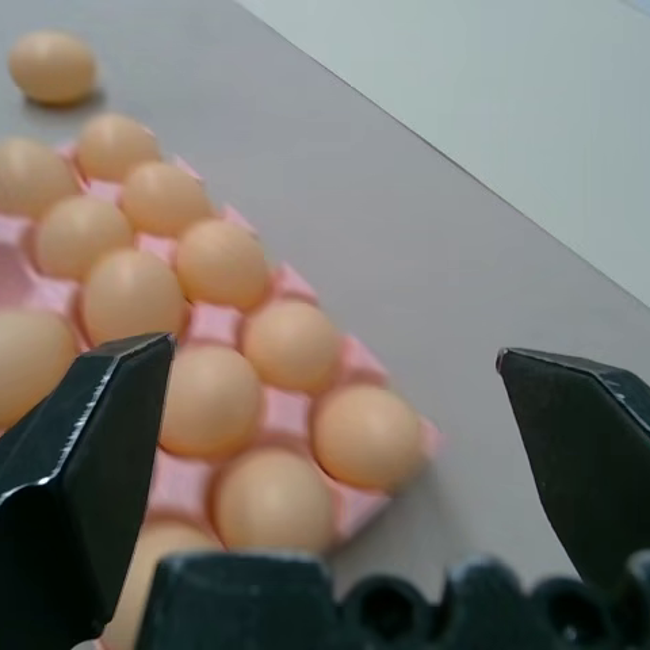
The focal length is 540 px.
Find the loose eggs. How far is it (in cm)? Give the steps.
Position in the image: (54, 65)
Opposite edges: (8, 69), (96, 69)
Size in pixels = 96 − 8 = 88 px
True size ≈ 5.2 cm
Distance = focal length × true size ÷ size in pixels = 540 × 5.2 ÷ 88 = 31.9 cm
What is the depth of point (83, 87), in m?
0.341
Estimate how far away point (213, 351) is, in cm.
19.6
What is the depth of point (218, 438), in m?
0.189
